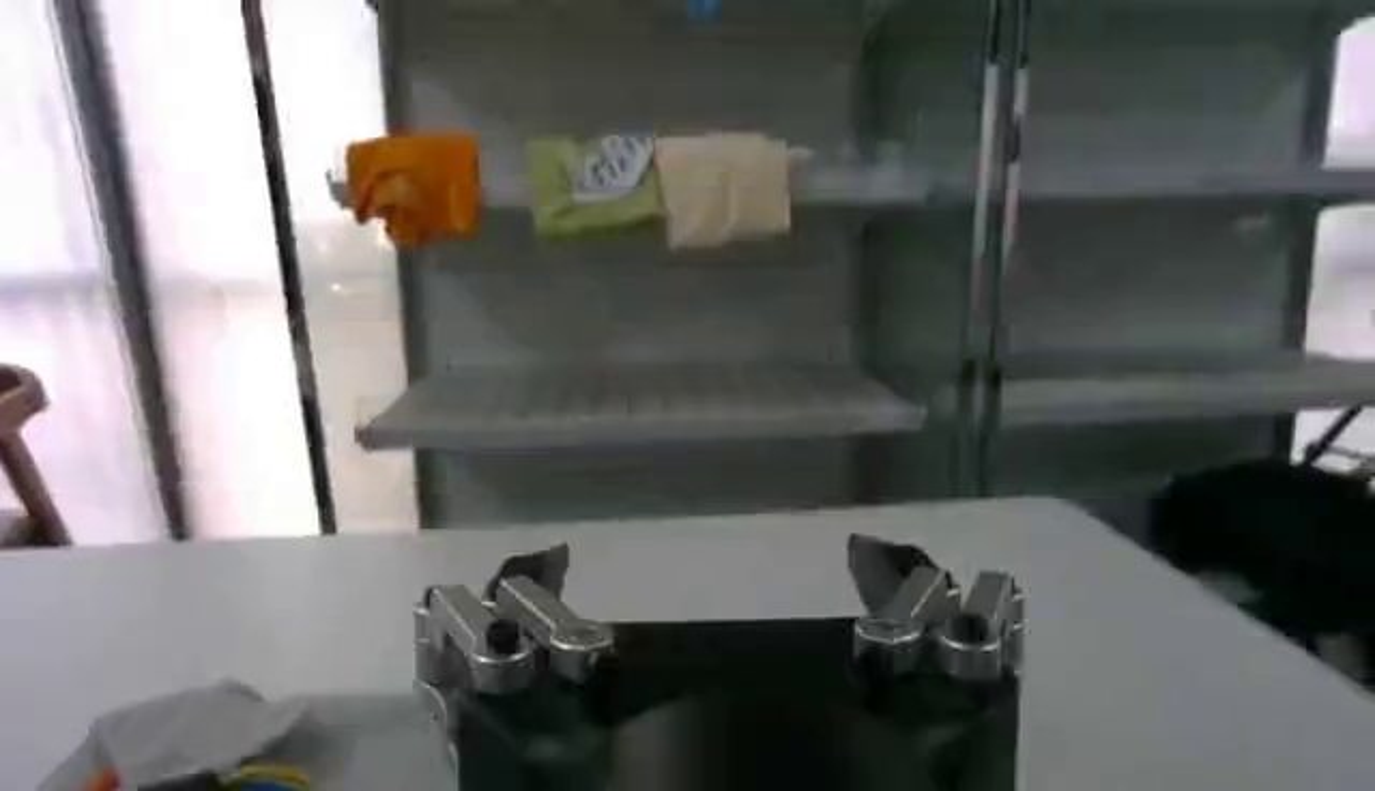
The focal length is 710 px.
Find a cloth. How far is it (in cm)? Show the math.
Position in the image: (413, 170)
Edge pixels: (351, 194), (480, 186)
Size in pixels = √((480 - 351)² + (194 - 186)²) = 129 px
Physical size ≈ 18.5 cm
Depth = focal length × physical size / size in pixels = 710 × 18.5 / 129 = 101.8 cm
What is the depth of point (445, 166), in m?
1.01
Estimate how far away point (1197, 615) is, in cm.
43.4
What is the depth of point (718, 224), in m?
1.06
